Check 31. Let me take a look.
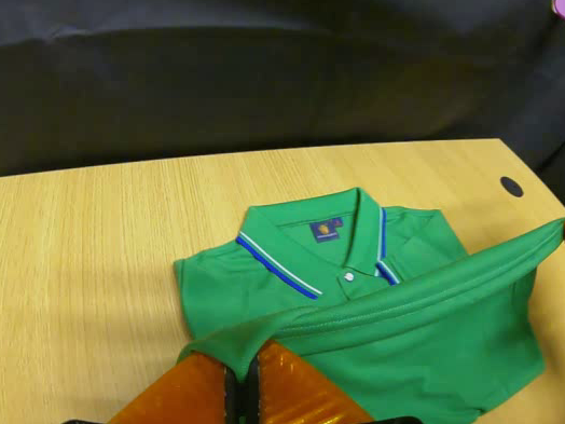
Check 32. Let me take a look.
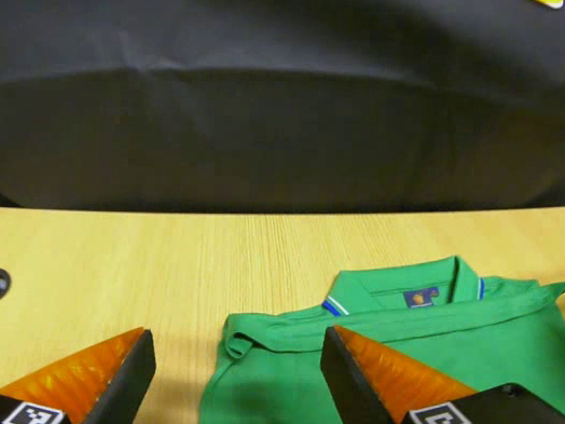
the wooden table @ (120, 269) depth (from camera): 29 cm
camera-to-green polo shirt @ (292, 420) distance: 19 cm
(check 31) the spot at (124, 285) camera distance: 27 cm
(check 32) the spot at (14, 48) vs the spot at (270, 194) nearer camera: The spot at (14, 48)
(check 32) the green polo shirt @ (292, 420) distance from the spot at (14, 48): 43 cm
